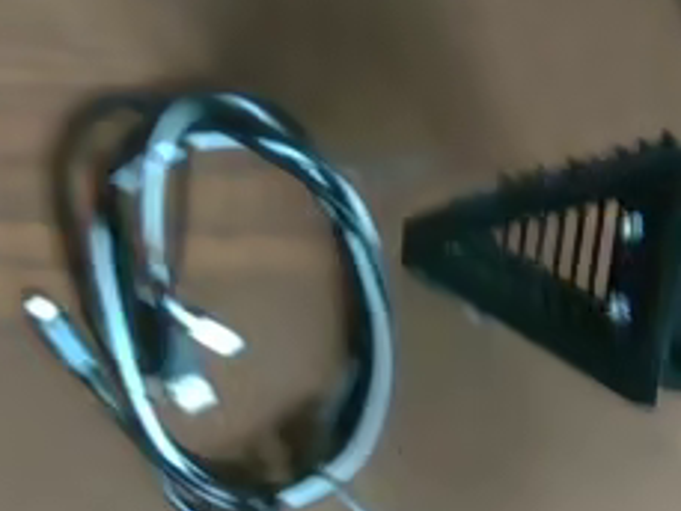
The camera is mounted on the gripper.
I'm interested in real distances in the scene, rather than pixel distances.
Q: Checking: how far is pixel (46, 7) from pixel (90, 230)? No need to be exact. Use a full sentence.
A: The vector from pixel (46, 7) to pixel (90, 230) has a length of 8 cm.
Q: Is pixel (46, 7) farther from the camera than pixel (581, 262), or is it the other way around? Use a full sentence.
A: Comparing pixel (46, 7) with pixel (581, 262), the object at greater depth is pixel (46, 7).
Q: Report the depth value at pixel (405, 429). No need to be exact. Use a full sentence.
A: The picture puts pixel (405, 429) at a depth of 47 cm.
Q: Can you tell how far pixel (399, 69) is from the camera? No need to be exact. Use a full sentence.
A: Relative to the camera, pixel (399, 69) sits at a depth of 50 cm.
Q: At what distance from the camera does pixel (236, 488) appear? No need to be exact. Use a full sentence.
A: Pixel (236, 488) is at a depth of 37 cm.
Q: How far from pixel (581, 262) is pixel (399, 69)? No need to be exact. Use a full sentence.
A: Measured in 3D, the distance from pixel (399, 69) to pixel (581, 262) is 25 cm.
